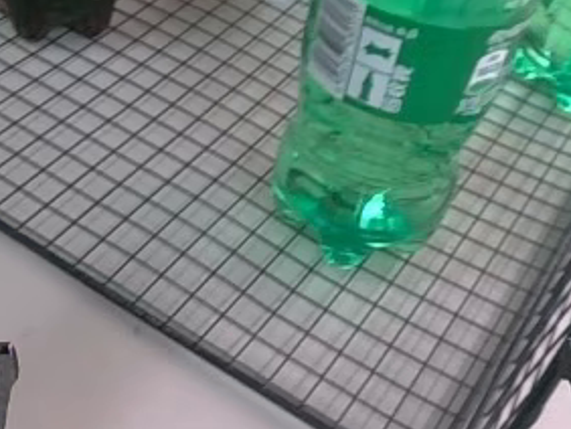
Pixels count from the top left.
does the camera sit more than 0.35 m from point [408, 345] Nope.
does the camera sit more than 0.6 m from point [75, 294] Nope.
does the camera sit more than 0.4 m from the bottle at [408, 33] Nope.
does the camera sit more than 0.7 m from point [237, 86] Nope.
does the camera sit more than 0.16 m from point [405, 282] Yep.
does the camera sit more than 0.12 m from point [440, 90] Yep.
